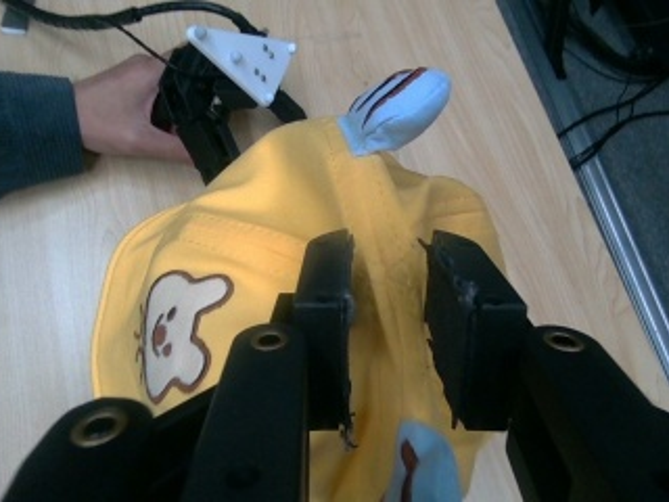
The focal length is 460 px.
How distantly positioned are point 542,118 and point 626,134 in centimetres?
108.9

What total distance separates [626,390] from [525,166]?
1.557 ft

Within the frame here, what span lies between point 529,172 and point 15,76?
0.48 meters

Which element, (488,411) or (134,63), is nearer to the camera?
(488,411)

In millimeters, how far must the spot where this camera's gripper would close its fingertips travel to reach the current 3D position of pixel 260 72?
245

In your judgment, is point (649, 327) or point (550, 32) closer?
point (649, 327)

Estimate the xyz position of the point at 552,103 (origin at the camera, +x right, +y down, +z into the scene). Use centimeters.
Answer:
(65.7, -44.3, 134.4)

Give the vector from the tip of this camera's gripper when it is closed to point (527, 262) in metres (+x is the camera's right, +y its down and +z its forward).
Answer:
(0.184, 0.005, 0.341)

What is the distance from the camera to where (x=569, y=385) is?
0.06 meters

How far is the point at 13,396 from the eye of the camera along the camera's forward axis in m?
0.34

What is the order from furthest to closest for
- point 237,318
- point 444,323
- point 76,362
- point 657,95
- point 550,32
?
point 657,95, point 550,32, point 76,362, point 237,318, point 444,323

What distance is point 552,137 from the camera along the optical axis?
507 millimetres

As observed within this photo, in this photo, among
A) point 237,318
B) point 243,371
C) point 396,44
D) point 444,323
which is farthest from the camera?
point 396,44

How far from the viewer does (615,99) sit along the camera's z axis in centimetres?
139.3

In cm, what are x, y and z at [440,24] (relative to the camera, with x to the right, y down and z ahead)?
(12.4, -26.5, 52.5)

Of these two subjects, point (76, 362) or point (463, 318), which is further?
point (76, 362)

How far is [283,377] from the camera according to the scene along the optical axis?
0.06 meters

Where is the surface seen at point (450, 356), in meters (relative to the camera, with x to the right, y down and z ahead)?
(0.022, 0.020, 0.084)

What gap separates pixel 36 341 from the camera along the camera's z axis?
1.161 ft

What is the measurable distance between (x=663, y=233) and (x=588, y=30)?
0.67m

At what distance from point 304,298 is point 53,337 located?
1.171ft

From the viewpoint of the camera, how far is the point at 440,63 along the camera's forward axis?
0.51m

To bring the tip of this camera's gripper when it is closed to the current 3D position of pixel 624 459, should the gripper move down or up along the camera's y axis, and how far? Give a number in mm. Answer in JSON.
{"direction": "down", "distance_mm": 16}

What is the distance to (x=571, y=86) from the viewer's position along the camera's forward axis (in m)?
1.38

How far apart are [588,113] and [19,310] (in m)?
1.50

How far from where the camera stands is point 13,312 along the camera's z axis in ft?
1.17

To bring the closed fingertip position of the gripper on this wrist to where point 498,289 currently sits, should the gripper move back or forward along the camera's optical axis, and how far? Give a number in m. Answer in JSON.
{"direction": "back", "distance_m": 0.034}
